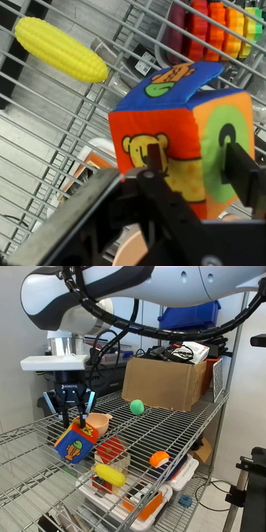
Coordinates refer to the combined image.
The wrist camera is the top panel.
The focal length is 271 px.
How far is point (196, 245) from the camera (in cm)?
7.6
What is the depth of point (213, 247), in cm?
7.5
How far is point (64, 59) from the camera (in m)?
0.236
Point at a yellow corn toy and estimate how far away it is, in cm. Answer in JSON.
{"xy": [59, 50], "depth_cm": 23.5}
